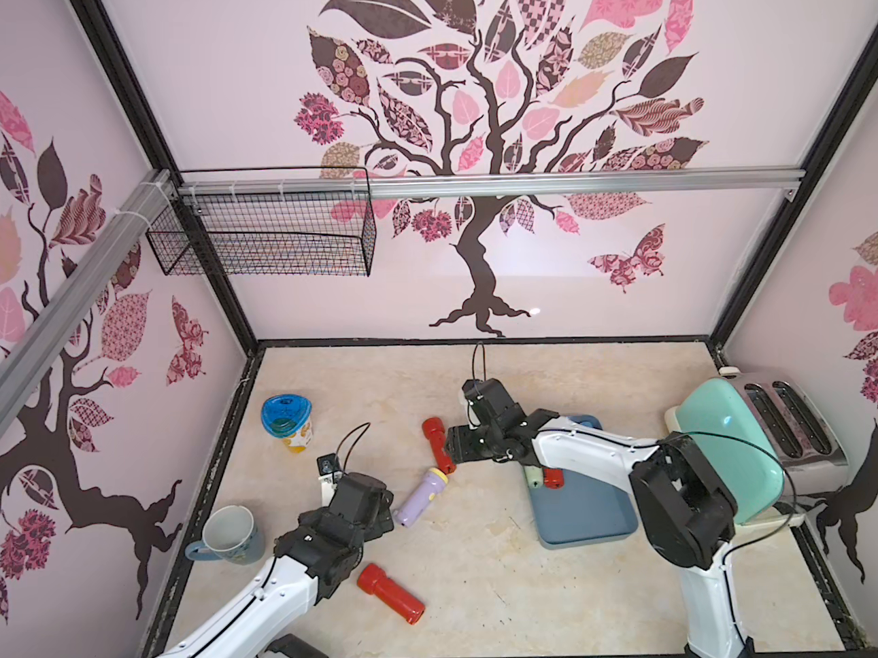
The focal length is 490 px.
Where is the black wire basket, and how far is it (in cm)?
(192, 234), 97.6 cm
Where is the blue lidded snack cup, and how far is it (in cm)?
(285, 416), 96.1 cm
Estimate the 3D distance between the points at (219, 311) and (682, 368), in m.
1.103
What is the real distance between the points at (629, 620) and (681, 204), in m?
0.806
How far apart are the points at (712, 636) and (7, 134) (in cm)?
108.2
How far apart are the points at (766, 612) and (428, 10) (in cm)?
111.3
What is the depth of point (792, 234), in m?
1.015
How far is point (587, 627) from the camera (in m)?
0.821
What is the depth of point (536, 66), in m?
0.810
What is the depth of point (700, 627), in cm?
63.0
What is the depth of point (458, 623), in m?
0.820
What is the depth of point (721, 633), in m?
0.614
